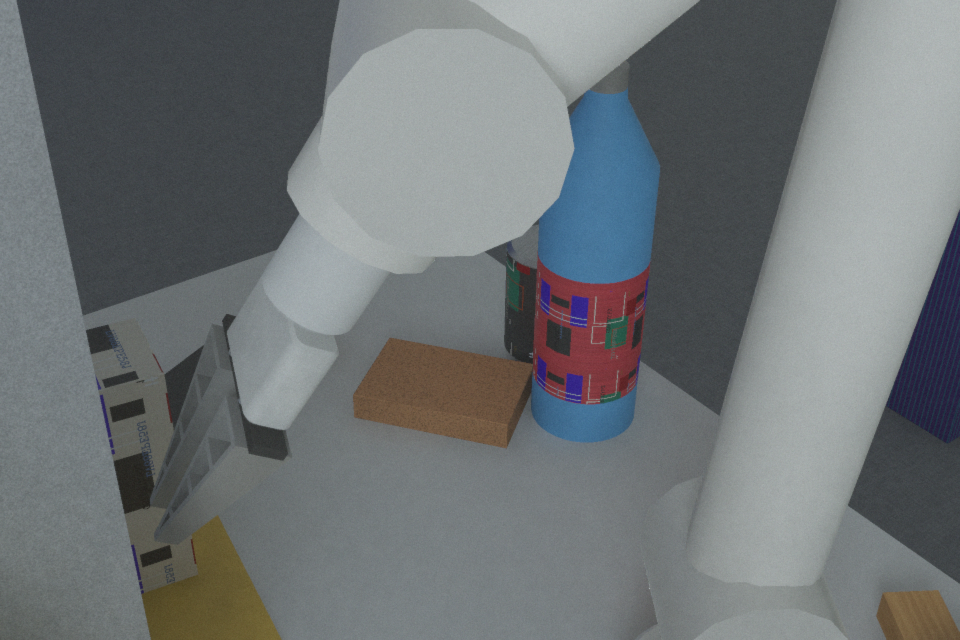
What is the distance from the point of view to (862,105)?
1.638ft

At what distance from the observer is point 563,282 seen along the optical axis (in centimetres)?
91.6

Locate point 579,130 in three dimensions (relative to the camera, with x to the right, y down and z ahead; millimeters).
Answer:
(71, -136, 865)

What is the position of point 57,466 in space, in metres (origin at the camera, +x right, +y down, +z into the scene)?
(-0.163, 0.057, 0.466)

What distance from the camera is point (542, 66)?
454mm

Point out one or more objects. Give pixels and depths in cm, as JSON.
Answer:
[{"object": "bottle", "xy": [595, 271], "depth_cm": 90.0}]

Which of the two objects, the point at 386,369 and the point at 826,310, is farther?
the point at 386,369

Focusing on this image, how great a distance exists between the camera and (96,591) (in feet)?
1.67

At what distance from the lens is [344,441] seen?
991 millimetres

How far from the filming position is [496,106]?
0.46 m

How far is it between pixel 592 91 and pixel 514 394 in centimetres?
27.4

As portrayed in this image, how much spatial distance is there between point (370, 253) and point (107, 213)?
256.6 centimetres

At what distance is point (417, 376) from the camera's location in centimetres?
102.4

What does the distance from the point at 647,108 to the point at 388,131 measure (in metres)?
3.09

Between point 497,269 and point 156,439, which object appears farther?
point 497,269

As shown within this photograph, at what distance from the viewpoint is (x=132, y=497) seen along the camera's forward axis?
2.626ft

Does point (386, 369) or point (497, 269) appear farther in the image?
point (497, 269)

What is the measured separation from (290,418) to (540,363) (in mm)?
432
